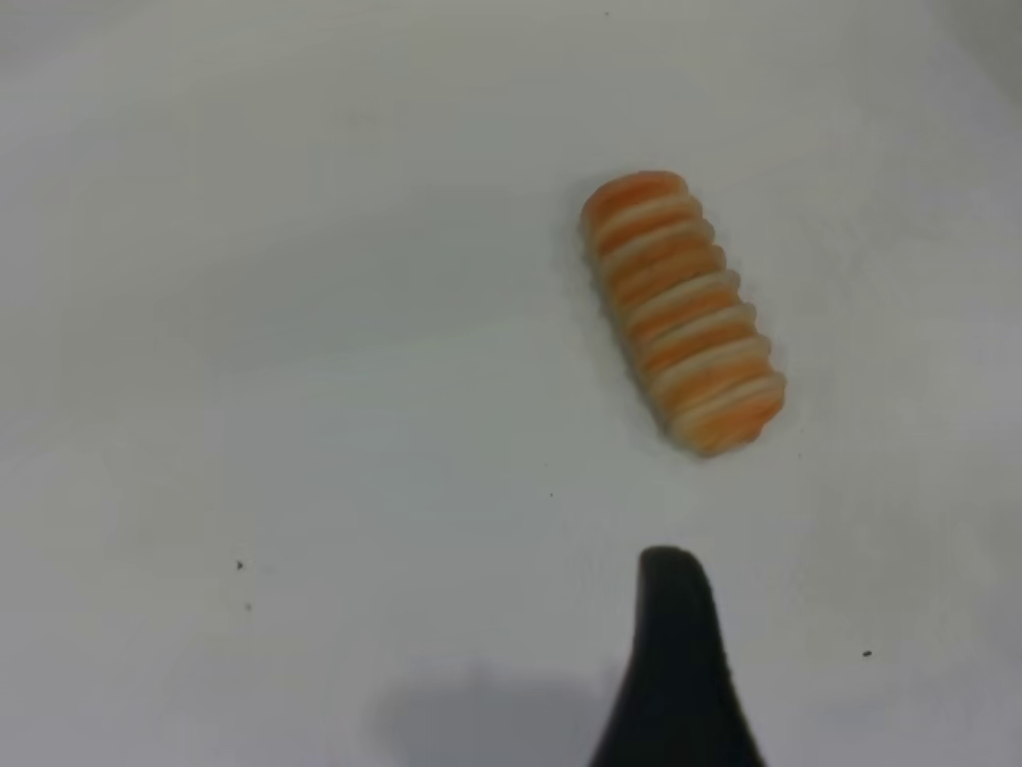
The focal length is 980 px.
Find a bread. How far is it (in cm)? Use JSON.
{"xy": [697, 350], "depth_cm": 45.5}
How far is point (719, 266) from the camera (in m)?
0.473
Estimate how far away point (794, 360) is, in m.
0.496
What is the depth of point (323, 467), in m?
0.483
